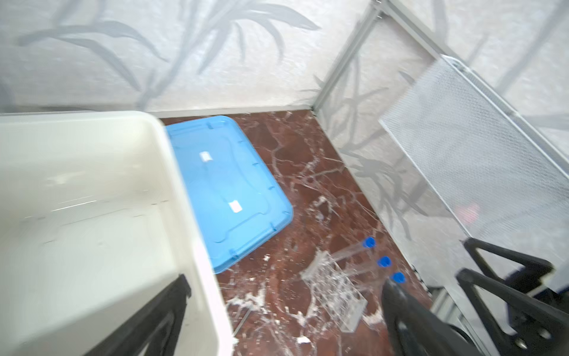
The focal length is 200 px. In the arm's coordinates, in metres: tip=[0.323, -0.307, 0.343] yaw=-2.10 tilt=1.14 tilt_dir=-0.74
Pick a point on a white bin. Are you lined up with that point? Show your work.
White bin: at (101, 236)
Going straight down, the gripper lands at: (221, 315)
Offset right in the image ≈ -0.187 m
Offset up in the image ≈ 0.111 m
Image right, in the arm's axes = (cos(yaw), sin(yaw)) = (cos(-2.10), sin(-2.10)) = (-0.505, -0.863)
Image up, in the arm's axes = (-sin(yaw), cos(yaw)) = (0.863, -0.505)
Move = offset right × image right + offset up × image up = -0.187 × (-0.505, -0.863) + 0.111 × (0.863, -0.505) = (0.190, 0.105) m
Goal = tip + move = (0.323, -0.307) + (0.190, 0.105) = (0.513, -0.202) m
Distance to move = √(0.190² + 0.105²) = 0.217 m
Lined up (within 0.02 m)? 0.217 ≥ 0.02, so no
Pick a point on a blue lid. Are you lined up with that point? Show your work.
Blue lid: at (241, 206)
Going straight down, the gripper lands at: (221, 315)
Offset right in the image ≈ 0.041 m
Offset up in the image ≈ 0.208 m
Image right, in the arm's axes = (cos(yaw), sin(yaw)) = (cos(-2.10), sin(-2.10)) = (-0.505, -0.863)
Image up, in the arm's axes = (-sin(yaw), cos(yaw)) = (0.863, -0.505)
Move = offset right × image right + offset up × image up = 0.041 × (-0.505, -0.863) + 0.208 × (0.863, -0.505) = (0.159, -0.140) m
Goal = tip + move = (0.323, -0.307) + (0.159, -0.140) = (0.482, -0.447) m
Distance to move = √(0.159² + (-0.140)²) = 0.212 m
Lined up (within 0.02 m)? 0.212 ≥ 0.02, so no
